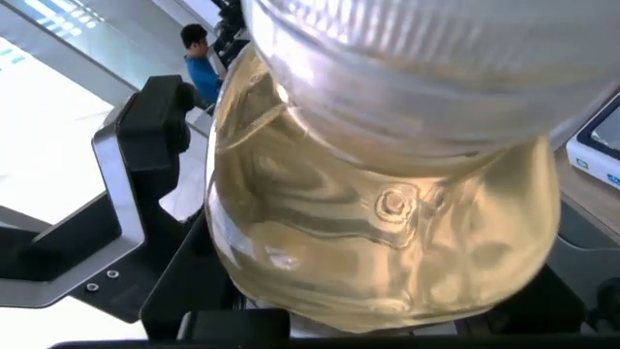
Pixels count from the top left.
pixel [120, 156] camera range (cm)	18.8
